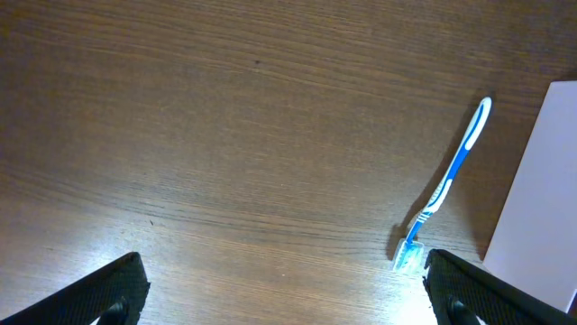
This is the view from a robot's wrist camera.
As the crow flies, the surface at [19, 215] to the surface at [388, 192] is forty-one centimetres.
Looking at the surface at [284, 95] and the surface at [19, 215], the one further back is the surface at [19, 215].
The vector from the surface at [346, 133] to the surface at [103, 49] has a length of twenty-five centimetres.
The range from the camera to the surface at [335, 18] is twenty-six centimetres.
